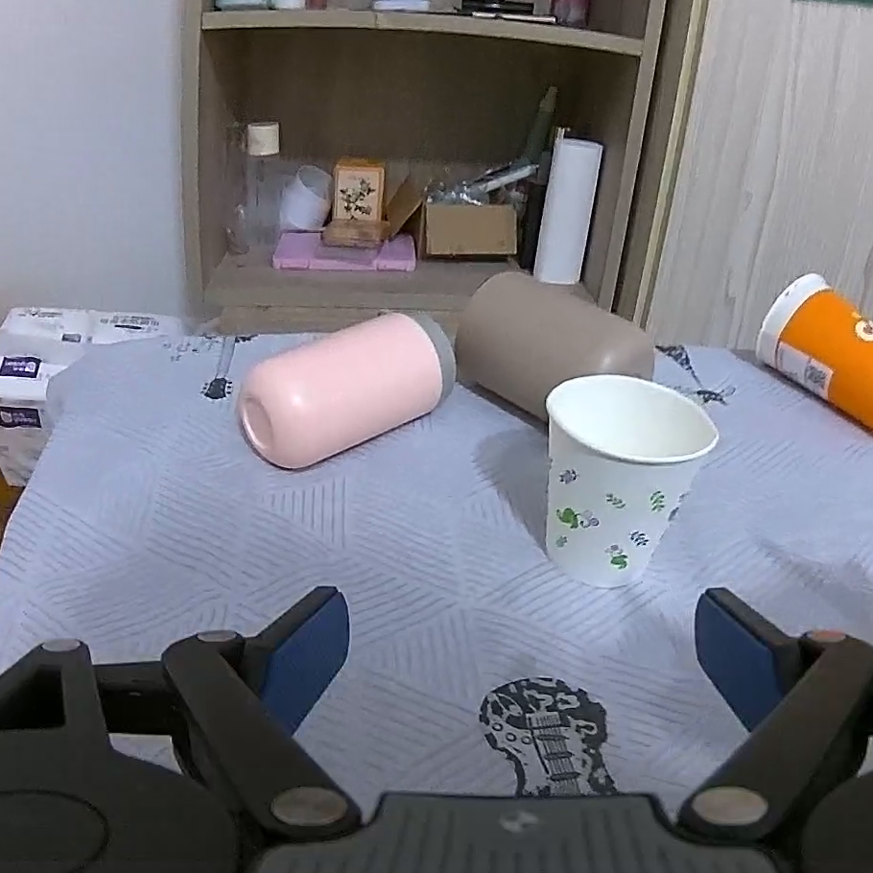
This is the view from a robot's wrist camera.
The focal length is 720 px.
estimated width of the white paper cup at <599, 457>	6.3 cm
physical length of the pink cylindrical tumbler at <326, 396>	12.3 cm
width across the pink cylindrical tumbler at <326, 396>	5.9 cm
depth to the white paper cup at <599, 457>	28.4 cm
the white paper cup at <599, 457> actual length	9.4 cm
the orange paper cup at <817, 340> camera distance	50.0 cm
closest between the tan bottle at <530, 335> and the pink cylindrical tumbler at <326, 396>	The pink cylindrical tumbler
